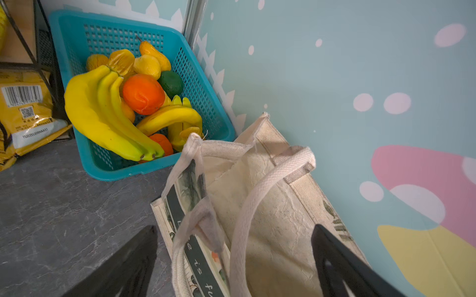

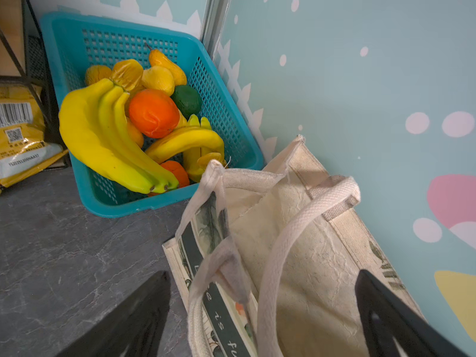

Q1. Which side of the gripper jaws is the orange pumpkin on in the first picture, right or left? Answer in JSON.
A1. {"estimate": "left"}

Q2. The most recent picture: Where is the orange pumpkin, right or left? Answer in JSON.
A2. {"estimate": "left"}

